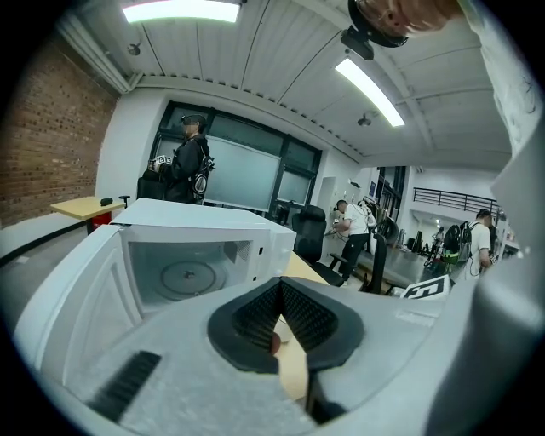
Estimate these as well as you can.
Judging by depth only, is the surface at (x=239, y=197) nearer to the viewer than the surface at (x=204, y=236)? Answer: nope
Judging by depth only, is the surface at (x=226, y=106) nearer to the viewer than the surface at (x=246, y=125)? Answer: yep
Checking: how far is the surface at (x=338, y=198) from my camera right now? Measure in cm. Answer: 240
